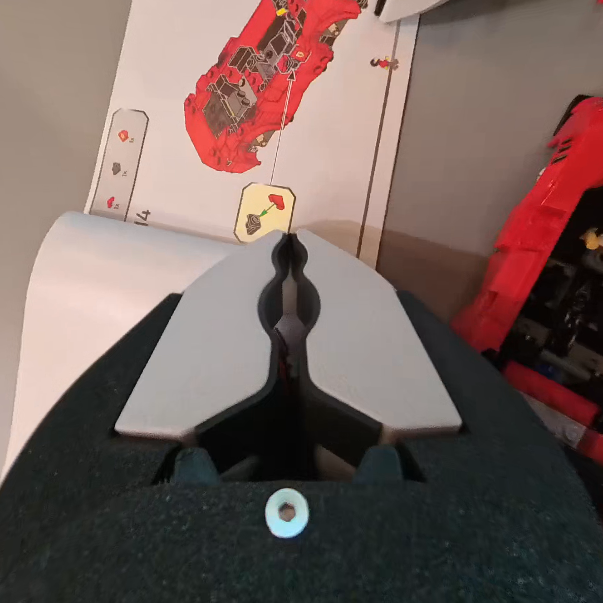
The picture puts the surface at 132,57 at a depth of 14.7 cm.
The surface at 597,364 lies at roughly 13.2 cm from the camera.
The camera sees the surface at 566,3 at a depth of 13.6 cm.
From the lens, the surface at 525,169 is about 14.0 cm away.
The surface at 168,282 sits 12.8 cm from the camera.
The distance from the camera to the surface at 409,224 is 14.4 cm.
